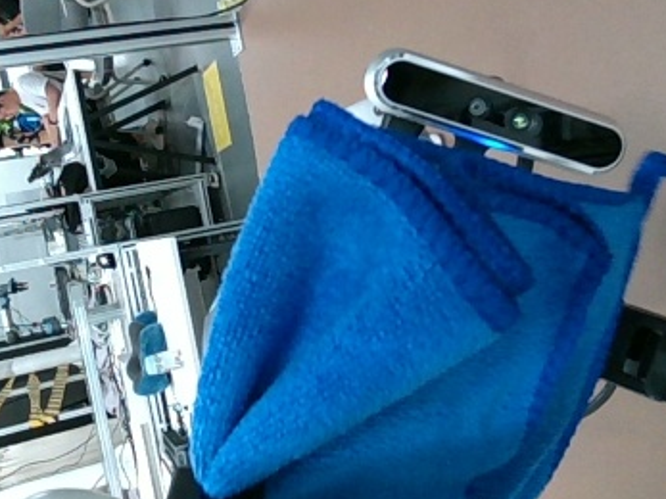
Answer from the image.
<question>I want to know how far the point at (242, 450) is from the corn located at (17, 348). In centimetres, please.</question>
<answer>Not in view.</answer>
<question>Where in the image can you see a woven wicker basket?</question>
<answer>Not in this picture.</answer>
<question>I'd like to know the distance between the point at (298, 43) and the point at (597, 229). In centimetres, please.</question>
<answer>91.0</answer>
